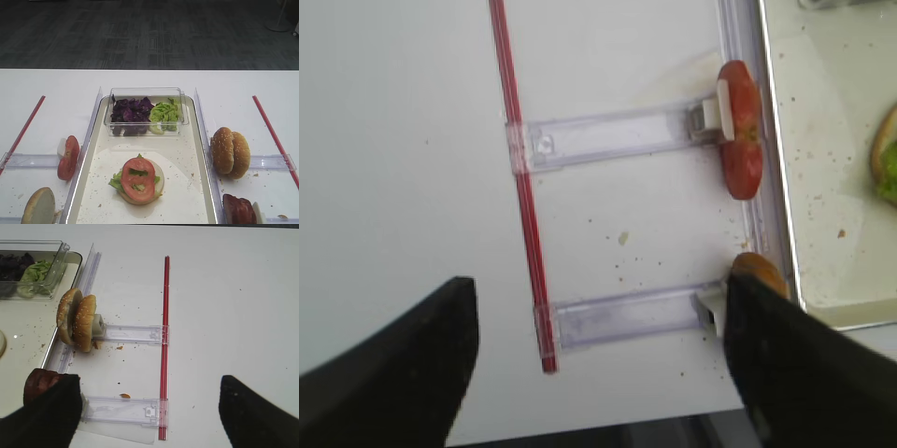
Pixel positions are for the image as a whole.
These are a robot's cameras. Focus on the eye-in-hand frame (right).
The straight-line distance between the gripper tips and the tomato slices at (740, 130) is 206 mm.
